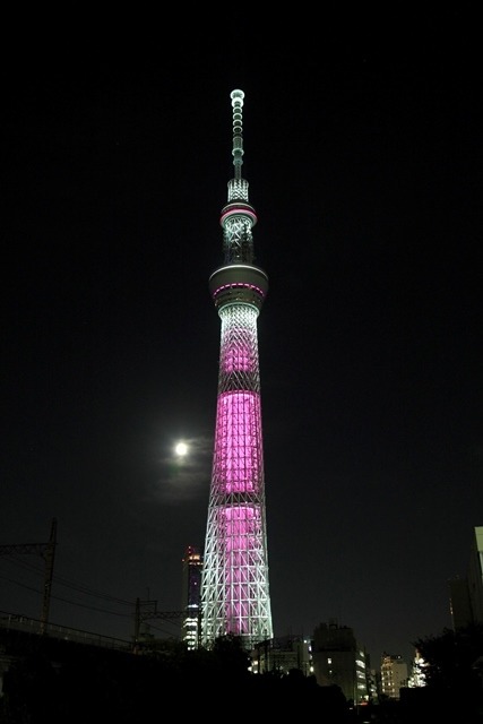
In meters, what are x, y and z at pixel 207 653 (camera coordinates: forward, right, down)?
(46.97, -2.22, 19.03)

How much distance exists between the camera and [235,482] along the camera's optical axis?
77562 mm

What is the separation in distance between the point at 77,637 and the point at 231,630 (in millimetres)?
40957

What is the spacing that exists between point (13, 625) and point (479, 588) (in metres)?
48.5

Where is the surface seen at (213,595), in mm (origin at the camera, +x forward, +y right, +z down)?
(75062, -2953, 24390)

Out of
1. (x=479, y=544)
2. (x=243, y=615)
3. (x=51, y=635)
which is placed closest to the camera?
(x=51, y=635)

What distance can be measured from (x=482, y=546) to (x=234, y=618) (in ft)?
88.9

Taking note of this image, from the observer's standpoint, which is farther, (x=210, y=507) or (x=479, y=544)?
(x=210, y=507)

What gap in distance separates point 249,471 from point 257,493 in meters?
2.57

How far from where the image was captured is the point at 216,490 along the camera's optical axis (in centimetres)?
7800

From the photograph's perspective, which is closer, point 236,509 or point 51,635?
point 51,635

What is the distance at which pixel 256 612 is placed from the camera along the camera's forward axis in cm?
7369

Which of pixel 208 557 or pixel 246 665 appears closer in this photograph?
pixel 246 665

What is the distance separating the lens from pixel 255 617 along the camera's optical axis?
73.4m

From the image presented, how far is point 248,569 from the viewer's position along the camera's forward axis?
2943 inches

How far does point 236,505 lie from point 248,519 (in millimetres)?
1942

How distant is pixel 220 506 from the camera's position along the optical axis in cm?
7681

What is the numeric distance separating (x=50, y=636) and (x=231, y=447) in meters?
49.4

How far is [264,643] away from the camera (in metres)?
55.0

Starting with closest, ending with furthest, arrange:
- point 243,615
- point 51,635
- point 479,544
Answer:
point 51,635
point 479,544
point 243,615

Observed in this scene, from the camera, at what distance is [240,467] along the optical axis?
7831cm

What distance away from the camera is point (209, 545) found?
76125 millimetres

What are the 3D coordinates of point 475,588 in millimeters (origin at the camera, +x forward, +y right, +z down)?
(68250, 22230, 21532)
